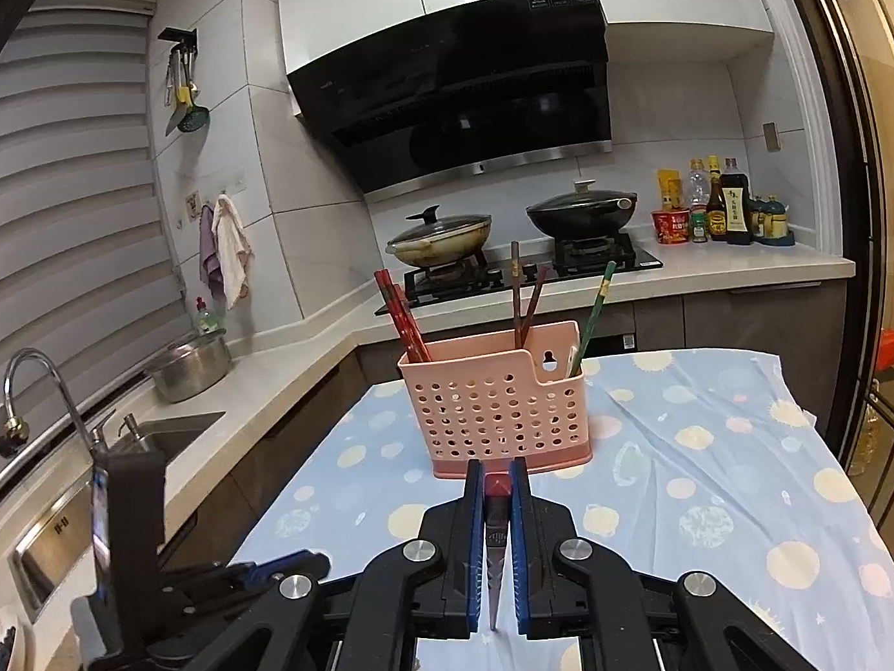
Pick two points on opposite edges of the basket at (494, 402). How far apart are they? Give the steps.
Actual size: about 17.8 cm
Edge pixels: (417, 417), (583, 391)
Apparent size = sqrt((583 - 417)^2 + (417 - 391)^2) = 168 px
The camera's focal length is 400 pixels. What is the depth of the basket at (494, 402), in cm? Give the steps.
Depth = focal length * actual size / apparent size = 400 * 17.8 / 168 = 42.4 cm
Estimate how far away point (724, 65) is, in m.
0.96
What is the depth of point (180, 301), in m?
0.97
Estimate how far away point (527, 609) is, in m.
0.06
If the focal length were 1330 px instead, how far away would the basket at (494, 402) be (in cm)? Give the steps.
Depth = focal length * actual size / apparent size = 1330 * 17.8 / 168 = 140.9 cm
